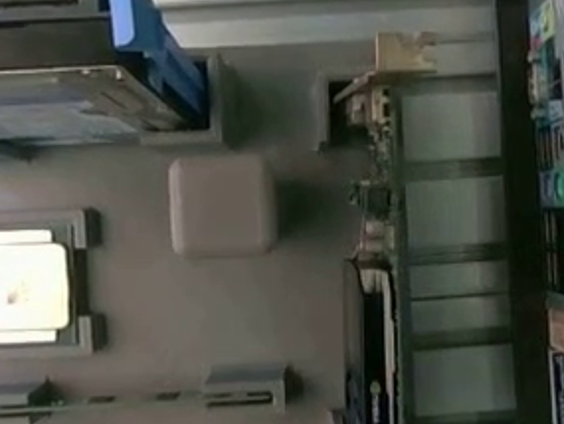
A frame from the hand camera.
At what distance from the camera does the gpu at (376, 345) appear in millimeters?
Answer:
281mm.
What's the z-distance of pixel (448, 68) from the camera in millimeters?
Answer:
362mm.
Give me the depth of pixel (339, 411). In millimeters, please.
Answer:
352mm.
